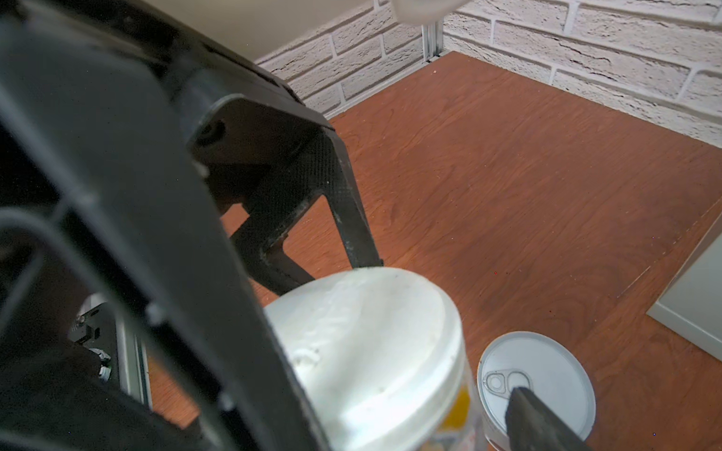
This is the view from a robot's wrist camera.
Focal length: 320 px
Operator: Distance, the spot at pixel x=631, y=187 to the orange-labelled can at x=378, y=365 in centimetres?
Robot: 45.7 centimetres
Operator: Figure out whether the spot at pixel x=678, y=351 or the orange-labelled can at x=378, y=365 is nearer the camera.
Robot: the orange-labelled can at x=378, y=365
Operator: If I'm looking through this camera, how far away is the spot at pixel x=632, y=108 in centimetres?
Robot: 46.5 centimetres
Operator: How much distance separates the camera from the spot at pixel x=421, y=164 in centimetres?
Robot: 48.2 centimetres
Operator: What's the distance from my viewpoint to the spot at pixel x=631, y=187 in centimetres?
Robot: 37.5 centimetres
